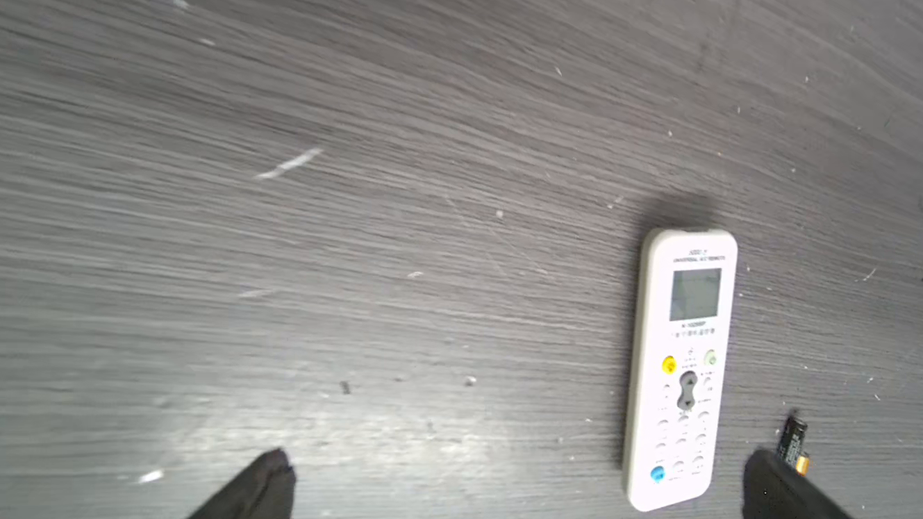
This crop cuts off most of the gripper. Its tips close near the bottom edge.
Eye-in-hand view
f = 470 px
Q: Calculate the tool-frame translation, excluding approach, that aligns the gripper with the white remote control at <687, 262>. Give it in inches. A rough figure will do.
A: 3 to the right; 1 down
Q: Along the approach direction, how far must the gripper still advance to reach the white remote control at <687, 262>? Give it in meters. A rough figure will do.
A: 0.12
